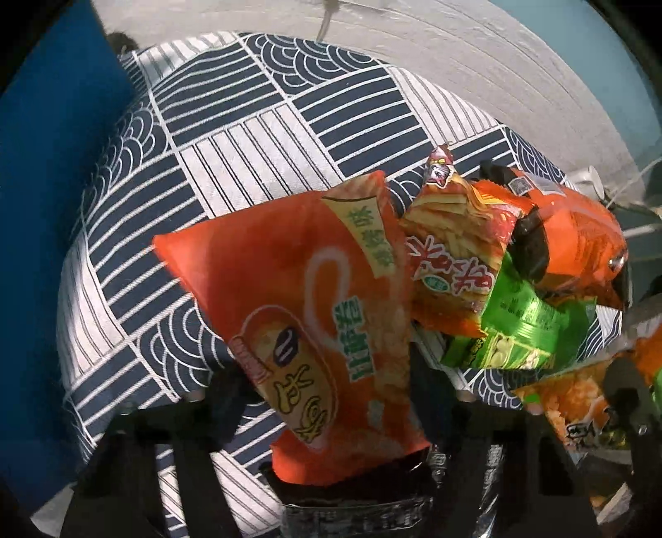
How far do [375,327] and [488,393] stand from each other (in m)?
0.14

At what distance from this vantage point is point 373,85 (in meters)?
0.13

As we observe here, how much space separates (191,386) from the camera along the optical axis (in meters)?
0.11

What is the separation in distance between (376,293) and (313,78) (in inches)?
5.49

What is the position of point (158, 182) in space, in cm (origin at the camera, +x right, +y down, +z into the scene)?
(-9.0, -5.1, 10.5)

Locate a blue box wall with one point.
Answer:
(45,231)

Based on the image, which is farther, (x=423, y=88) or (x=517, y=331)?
(x=423, y=88)

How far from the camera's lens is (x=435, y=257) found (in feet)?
0.34

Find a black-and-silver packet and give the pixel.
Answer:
(352, 508)

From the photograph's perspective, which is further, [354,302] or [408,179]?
[408,179]

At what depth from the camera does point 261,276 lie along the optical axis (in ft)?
0.29

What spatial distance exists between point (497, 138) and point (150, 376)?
11.18 inches

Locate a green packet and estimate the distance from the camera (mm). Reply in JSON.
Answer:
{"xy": [521, 331], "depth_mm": 114}

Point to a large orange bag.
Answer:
(579, 236)

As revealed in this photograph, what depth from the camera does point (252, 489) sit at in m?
0.11

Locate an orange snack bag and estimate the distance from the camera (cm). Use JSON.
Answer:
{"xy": [306, 327], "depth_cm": 9.3}

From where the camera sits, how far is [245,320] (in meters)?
0.09

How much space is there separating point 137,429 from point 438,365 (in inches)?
6.38

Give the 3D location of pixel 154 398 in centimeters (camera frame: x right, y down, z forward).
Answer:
(-9.2, 6.3, 10.0)

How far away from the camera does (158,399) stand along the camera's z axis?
101 mm

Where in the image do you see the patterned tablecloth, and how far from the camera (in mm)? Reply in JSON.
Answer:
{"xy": [264, 137], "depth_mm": 124}

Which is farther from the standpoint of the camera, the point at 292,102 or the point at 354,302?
the point at 292,102

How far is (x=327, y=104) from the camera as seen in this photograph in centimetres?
12.9
